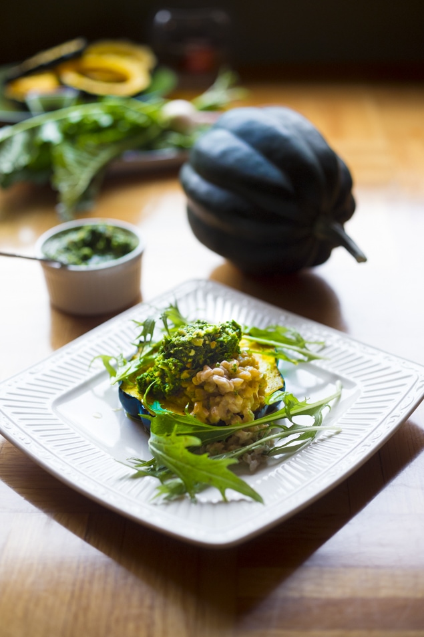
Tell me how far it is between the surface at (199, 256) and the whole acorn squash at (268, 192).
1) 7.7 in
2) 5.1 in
2
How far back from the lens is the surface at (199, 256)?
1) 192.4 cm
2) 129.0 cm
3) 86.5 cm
3
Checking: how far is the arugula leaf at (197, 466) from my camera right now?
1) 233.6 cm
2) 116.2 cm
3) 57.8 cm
3
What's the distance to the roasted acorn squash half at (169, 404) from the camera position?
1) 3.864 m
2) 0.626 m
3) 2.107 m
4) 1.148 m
2
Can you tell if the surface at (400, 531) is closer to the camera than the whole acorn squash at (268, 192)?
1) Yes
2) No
1
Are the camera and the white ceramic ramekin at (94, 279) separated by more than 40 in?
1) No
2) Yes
1
